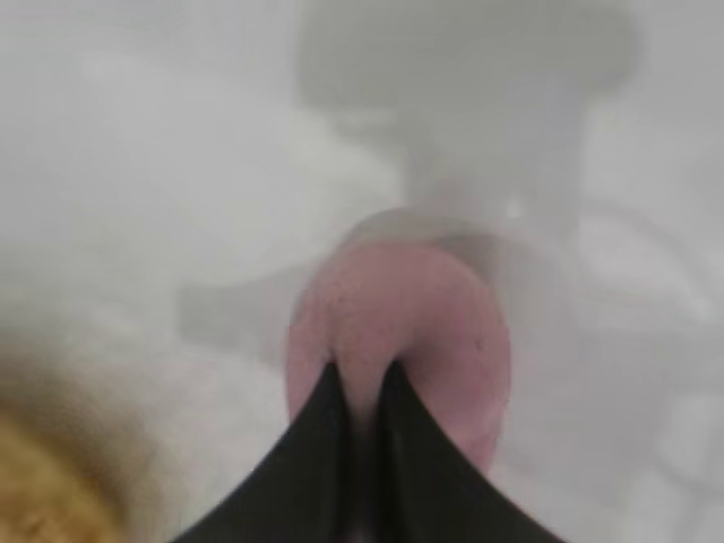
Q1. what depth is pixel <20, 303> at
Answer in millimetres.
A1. 252 millimetres

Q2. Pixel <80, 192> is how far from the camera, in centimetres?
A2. 24.2 centimetres

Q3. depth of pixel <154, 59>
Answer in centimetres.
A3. 23.1 centimetres

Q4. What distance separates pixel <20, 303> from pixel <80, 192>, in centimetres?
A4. 5.7 centimetres

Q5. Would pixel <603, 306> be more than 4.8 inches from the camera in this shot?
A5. Yes

